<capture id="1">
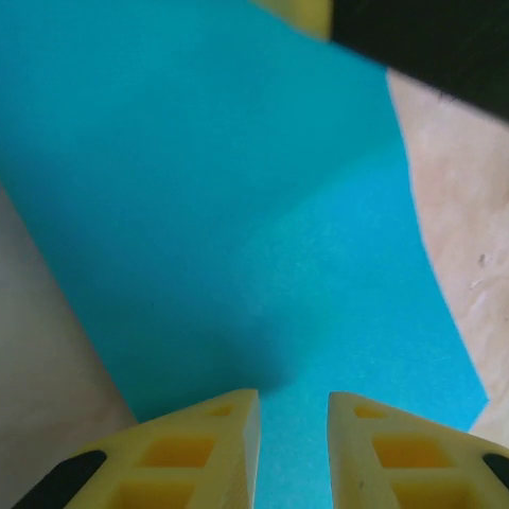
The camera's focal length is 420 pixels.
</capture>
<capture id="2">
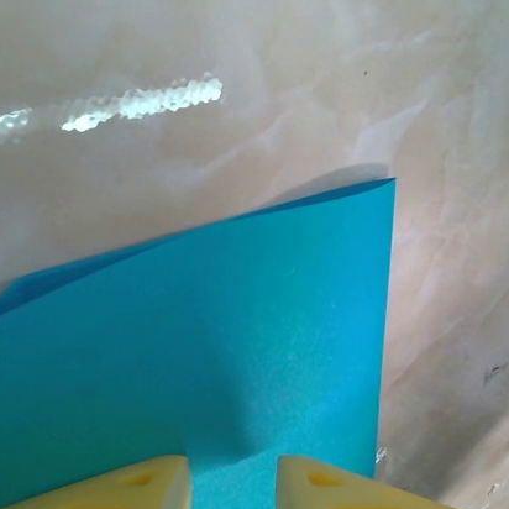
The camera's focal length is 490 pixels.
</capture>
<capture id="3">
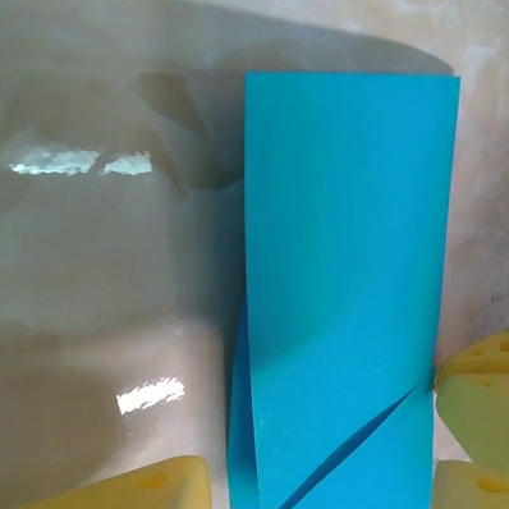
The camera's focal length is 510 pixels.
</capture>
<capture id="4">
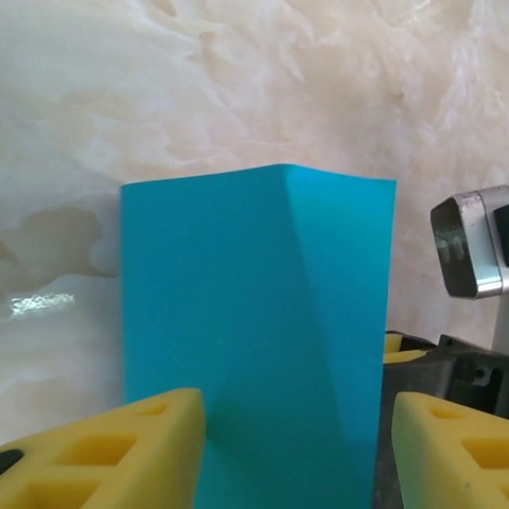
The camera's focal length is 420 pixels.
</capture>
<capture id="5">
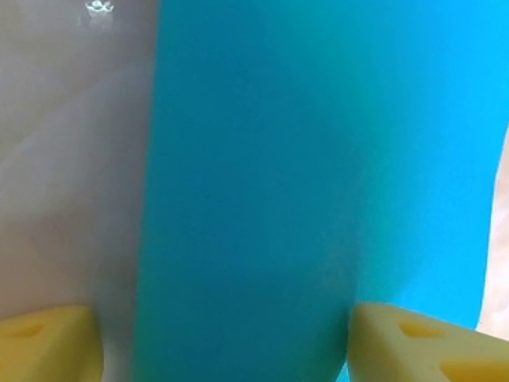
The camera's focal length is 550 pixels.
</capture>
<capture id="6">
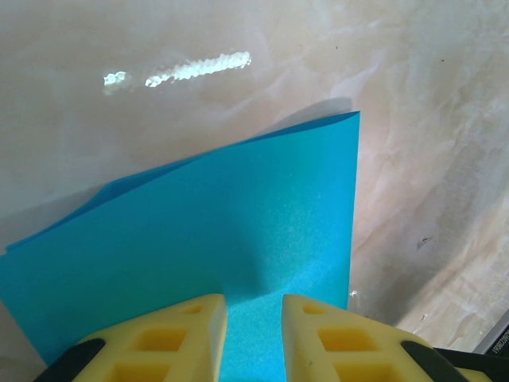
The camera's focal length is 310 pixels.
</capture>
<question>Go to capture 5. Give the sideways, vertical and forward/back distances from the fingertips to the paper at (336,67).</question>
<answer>2.0 centimeters to the right, 3.9 centimeters up and 2.3 centimeters forward to get there.</answer>
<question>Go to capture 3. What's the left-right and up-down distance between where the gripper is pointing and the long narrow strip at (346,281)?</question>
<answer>That's 0.5 centimeters to the right and 2.6 centimeters up.</answer>
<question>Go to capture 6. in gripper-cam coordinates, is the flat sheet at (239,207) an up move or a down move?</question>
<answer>Nudge it up.</answer>
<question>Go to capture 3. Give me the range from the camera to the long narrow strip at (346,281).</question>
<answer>Somewhere near 11.2 centimeters.</answer>
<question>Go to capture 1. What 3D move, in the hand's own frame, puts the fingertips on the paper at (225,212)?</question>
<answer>1.5 centimeters to the left, 4.2 centimeters up and 1.5 centimeters forward in the gripper frame.</answer>
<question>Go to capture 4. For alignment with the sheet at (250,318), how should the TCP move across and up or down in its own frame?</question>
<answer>1.1 centimeters to the left and 1.7 centimeters up, roughly.</answer>
